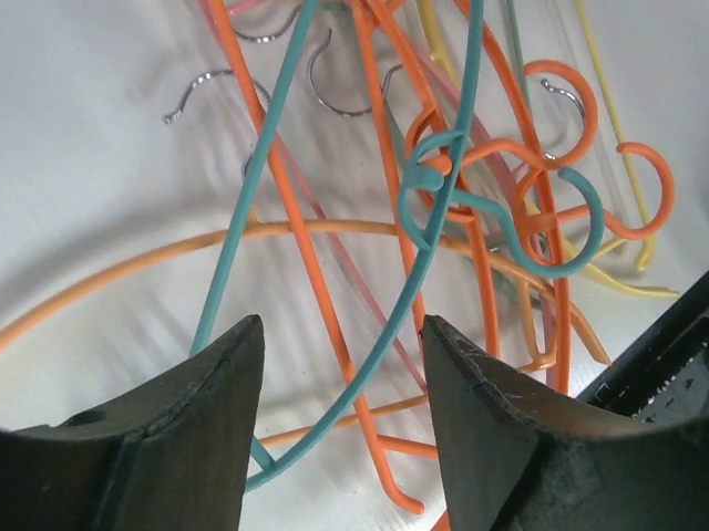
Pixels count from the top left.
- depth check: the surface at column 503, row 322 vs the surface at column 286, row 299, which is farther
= surface at column 503, row 322
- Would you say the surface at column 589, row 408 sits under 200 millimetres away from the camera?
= Yes
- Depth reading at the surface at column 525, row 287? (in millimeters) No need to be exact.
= 292
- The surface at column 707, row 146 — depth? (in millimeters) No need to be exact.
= 374
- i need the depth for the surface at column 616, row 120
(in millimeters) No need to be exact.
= 344
